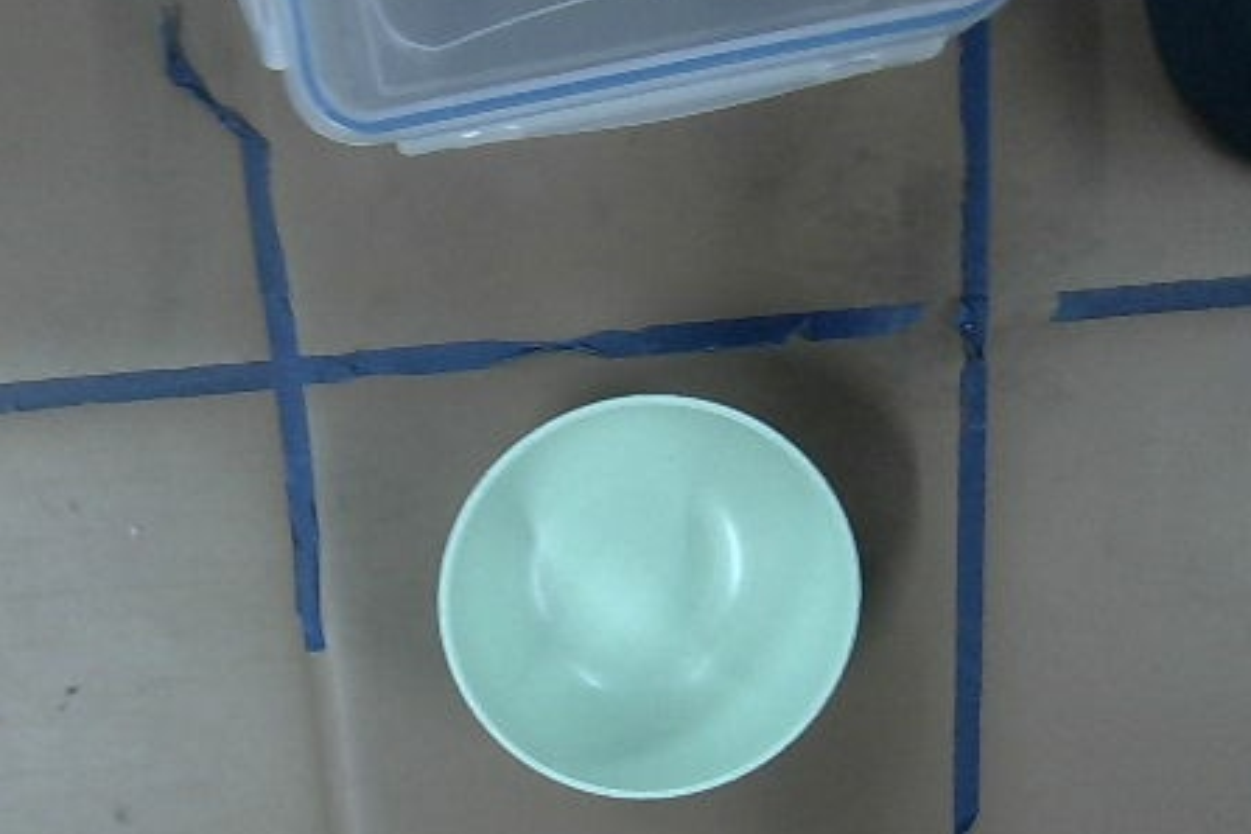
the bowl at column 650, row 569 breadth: 13.8 cm
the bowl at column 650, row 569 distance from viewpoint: 43.8 cm
